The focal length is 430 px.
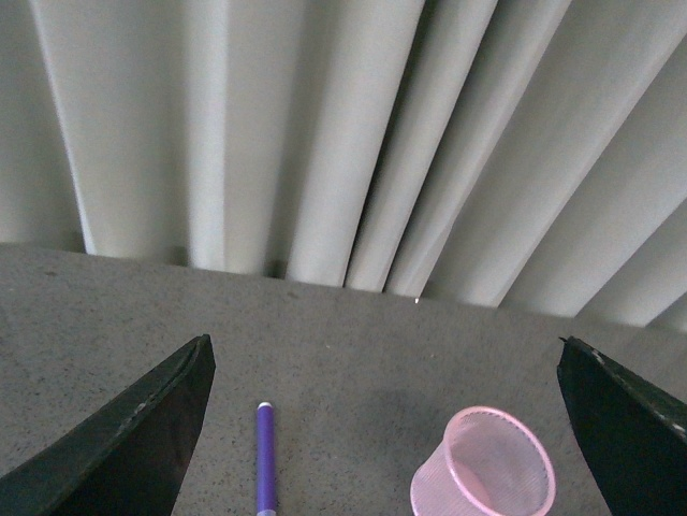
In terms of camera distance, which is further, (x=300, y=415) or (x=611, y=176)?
(x=611, y=176)

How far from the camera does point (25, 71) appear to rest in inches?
16.50

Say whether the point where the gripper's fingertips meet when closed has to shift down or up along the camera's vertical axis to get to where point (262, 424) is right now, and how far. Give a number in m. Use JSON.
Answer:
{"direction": "down", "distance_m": 0.130}

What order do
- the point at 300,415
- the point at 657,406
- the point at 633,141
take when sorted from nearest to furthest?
the point at 657,406 → the point at 300,415 → the point at 633,141

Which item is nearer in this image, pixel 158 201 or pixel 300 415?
pixel 300 415

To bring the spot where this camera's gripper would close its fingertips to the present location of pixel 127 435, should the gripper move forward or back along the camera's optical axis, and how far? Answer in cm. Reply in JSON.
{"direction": "back", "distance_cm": 3.5}

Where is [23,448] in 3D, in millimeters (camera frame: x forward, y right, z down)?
(349, -264, 152)

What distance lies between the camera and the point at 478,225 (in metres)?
0.573

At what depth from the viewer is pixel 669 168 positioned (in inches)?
19.41

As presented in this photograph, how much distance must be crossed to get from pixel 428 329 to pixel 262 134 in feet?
1.056

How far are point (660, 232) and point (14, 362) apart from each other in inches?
30.88

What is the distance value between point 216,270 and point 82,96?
24.7 cm

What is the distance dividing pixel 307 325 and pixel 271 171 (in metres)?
0.188

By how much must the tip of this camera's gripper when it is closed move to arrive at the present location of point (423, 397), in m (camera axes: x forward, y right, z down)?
(0.382, 0.081, 0.129)

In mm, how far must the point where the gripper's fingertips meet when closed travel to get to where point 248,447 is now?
342

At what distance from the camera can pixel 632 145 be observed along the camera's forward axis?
498mm

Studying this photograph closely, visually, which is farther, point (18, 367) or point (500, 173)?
point (500, 173)

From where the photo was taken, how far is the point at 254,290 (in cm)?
55.3

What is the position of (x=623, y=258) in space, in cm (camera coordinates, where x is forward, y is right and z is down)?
(57.0, 37.5, -0.7)

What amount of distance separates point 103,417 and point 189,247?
51.9cm

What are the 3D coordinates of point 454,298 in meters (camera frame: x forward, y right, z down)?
(0.645, 0.167, 0.052)

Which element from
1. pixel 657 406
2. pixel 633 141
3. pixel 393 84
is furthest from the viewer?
pixel 633 141

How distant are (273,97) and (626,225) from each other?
1.524 feet

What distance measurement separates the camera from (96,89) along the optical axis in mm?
401

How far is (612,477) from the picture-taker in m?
0.083

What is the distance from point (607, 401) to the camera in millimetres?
83

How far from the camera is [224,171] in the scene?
453 millimetres
